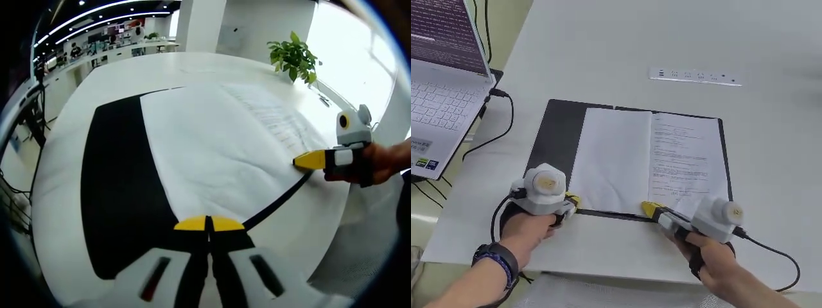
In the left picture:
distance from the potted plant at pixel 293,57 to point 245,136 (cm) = 83
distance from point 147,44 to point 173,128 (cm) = 238
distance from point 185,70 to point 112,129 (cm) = 36
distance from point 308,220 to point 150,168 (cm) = 22
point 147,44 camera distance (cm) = 152
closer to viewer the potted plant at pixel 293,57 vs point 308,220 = point 308,220
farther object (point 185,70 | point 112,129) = point 185,70
